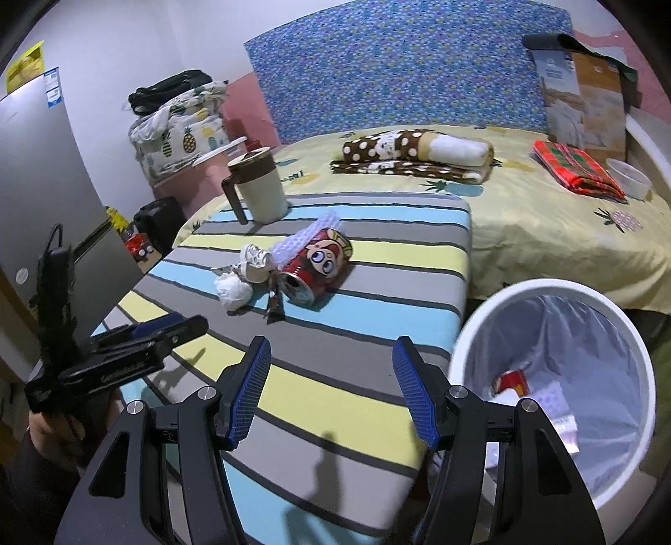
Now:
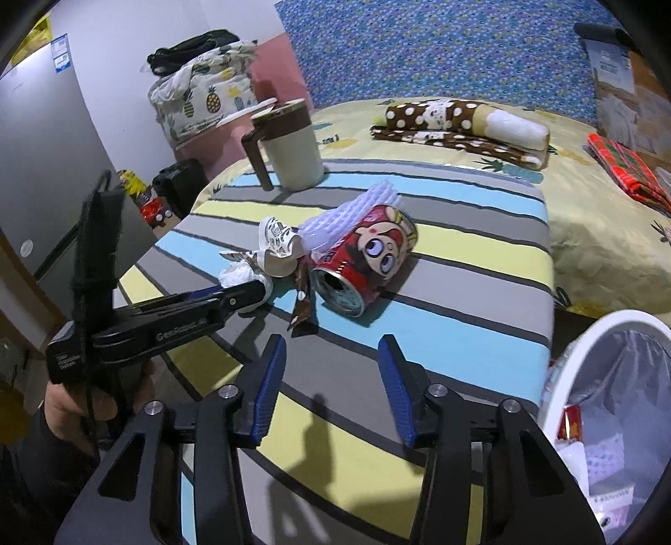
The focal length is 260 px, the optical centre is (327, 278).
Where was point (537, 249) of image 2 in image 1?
[452, 247]
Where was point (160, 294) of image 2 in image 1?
[158, 312]
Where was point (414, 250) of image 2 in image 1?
[351, 258]
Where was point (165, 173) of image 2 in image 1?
[145, 210]
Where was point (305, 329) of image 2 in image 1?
[276, 317]
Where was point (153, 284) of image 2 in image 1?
[153, 303]
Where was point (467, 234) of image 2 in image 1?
[395, 244]
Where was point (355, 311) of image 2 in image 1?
[308, 301]
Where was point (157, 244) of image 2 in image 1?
[151, 272]
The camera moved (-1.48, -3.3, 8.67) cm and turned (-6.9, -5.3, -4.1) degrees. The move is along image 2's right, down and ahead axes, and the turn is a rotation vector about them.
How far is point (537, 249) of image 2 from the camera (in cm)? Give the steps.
Match in image 1: (452, 247)
Lens distortion: too large to triangulate
Estimated depth: about 18.3 cm
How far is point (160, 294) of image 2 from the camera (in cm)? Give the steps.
Match in image 1: (158, 312)
Lens distortion: too large to triangulate
Estimated depth: about 29.1 cm
